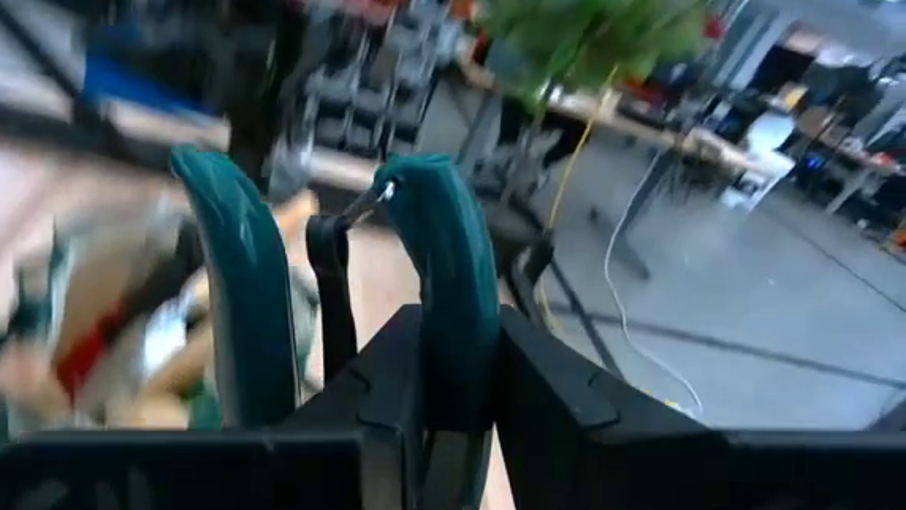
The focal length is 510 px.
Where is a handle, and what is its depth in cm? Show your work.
Position in the image: (433, 209)
Edge pixels: (418, 157), (481, 430)
Size in pixels = √((481 - 418)² + (430 - 157)²) = 280 px
True size ≈ 4.9 cm
Distance from the camera = focal length × true size / size in pixels = 510 × 4.9 / 280 = 8.9 cm
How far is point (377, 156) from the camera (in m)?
2.337
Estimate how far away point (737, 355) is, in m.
2.542
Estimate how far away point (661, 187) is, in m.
2.983
